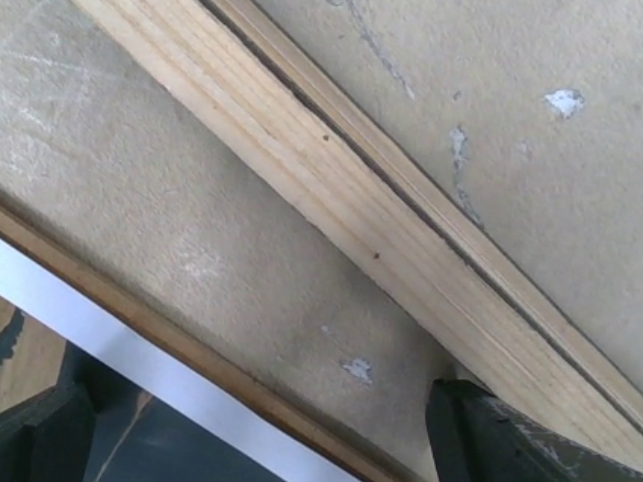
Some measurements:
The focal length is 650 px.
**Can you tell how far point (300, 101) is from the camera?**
12.7 cm.

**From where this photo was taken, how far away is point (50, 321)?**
14.2 cm.

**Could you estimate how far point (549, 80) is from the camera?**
13.0 cm.

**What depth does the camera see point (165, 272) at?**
14.3 cm.

